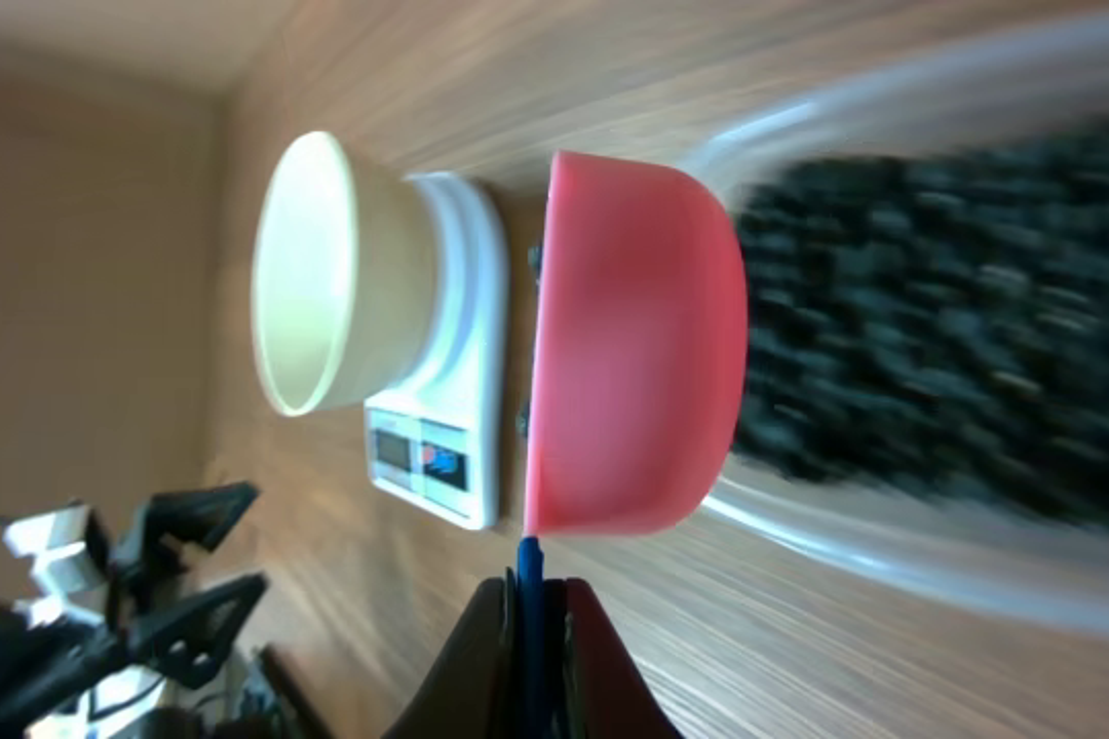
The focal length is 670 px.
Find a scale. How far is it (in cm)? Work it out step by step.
Position in the image: (432, 417)
Edges: (428, 510), (443, 174)
Span in the image = √((443 - 428)² + (510 - 174)²) = 336 px
True span ≈ 21.7 cm
Distance from the camera = focal length × true span / span in the image = 670 × 21.7 / 336 = 43.3 cm
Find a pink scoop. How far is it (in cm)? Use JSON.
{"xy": [641, 339], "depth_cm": 9.0}
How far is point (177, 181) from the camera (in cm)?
103.2
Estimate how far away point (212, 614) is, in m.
0.434
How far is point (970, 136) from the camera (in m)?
0.207
